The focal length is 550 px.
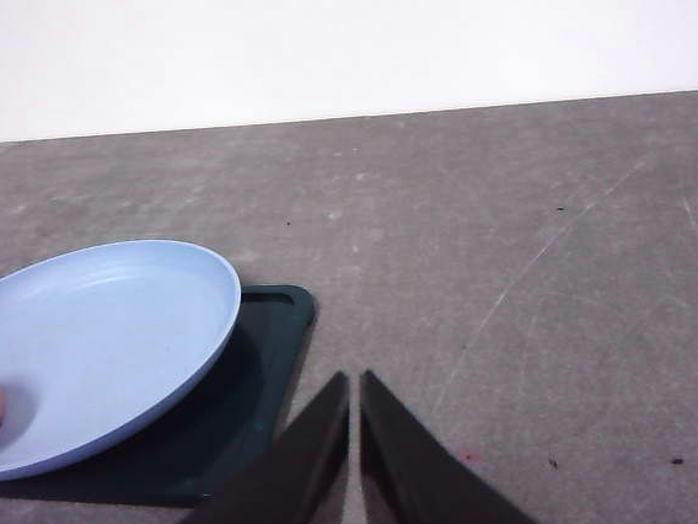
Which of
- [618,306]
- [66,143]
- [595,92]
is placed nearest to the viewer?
[618,306]

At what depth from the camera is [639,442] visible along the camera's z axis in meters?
0.255

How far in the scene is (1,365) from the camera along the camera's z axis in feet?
1.099

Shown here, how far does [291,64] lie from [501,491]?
56.6 centimetres

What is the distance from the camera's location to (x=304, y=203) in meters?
0.504

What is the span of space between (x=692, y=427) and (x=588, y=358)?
0.058 m

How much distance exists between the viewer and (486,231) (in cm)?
42.7

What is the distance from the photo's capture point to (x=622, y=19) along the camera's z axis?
62.1 cm

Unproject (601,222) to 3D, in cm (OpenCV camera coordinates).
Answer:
(19.2, -3.0, 42.3)

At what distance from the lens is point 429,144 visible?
0.596 m

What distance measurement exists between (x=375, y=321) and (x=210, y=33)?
476 mm

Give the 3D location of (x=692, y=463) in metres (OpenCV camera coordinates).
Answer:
(0.149, 0.087, 0.243)

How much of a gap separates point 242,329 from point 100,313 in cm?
10.0

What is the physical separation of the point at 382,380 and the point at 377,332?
1.61 inches

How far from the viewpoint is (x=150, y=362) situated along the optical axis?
32.6cm

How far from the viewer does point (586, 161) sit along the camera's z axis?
0.518 meters

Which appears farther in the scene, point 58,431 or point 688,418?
point 58,431

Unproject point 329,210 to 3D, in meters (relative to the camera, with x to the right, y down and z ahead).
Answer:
(-0.017, -0.045, 0.487)

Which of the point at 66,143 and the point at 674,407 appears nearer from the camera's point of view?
the point at 674,407

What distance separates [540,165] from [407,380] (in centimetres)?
30.5

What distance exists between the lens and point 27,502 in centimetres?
26.1

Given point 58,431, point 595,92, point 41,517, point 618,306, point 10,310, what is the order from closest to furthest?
point 41,517
point 58,431
point 618,306
point 10,310
point 595,92

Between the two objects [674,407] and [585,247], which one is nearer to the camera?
[674,407]
